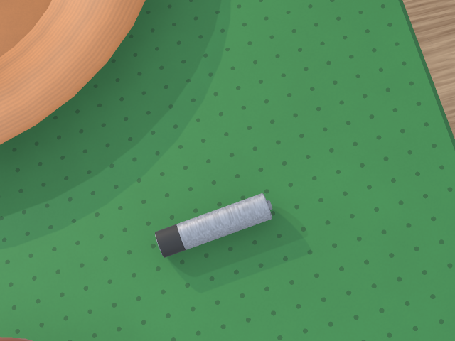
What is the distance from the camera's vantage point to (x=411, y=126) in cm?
38.5

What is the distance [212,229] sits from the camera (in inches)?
14.52

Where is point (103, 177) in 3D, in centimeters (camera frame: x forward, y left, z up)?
(39.5, 5.0, -0.3)

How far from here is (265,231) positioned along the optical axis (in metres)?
0.376

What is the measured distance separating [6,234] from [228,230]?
90 mm

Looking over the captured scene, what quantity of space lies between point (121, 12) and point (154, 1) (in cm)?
2.5

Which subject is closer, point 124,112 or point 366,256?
point 366,256

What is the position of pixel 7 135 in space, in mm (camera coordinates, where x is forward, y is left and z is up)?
(388, 87, 14)

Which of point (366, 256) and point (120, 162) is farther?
point (120, 162)

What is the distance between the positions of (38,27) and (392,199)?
0.168 meters

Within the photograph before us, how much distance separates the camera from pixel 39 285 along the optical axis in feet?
1.245

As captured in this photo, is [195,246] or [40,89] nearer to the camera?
[195,246]

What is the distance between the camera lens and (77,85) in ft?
1.288

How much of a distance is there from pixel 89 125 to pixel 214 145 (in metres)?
0.054

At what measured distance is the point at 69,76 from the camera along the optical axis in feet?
1.302

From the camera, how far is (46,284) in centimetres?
37.9

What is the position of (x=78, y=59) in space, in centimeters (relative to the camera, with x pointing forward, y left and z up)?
(40.1, 6.1, 4.5)

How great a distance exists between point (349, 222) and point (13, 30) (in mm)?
168

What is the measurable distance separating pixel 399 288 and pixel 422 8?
853 millimetres

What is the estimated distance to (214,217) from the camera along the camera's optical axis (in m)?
0.370

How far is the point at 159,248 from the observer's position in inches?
14.53
